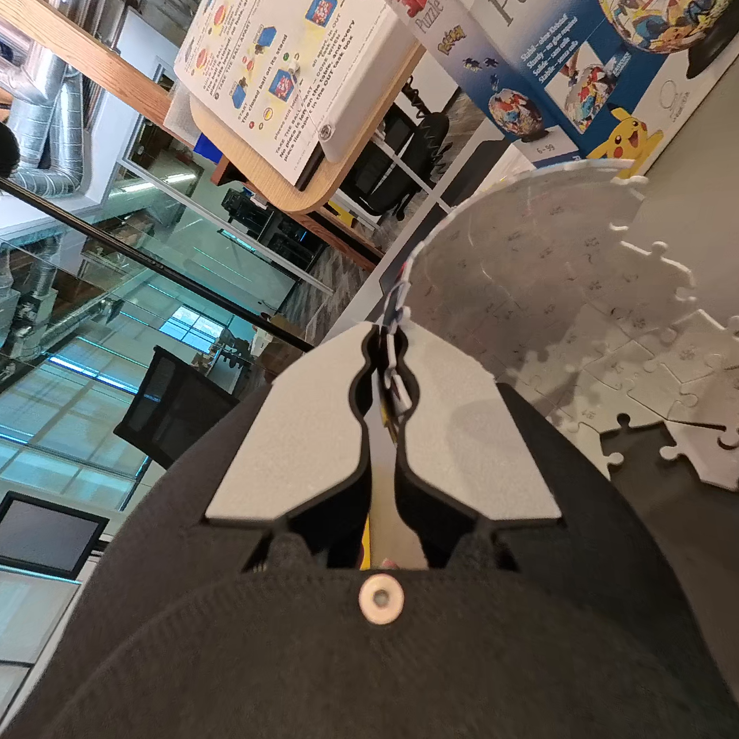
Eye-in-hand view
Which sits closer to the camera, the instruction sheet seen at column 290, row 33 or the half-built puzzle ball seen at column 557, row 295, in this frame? The half-built puzzle ball.
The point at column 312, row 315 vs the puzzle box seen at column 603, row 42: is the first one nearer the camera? Nope.
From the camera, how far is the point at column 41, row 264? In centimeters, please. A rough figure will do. 401 cm.
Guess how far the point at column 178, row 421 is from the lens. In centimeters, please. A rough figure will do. 118 cm.
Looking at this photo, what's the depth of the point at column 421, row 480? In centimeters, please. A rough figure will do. 7 cm.
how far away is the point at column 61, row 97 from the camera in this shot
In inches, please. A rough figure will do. 105 in.
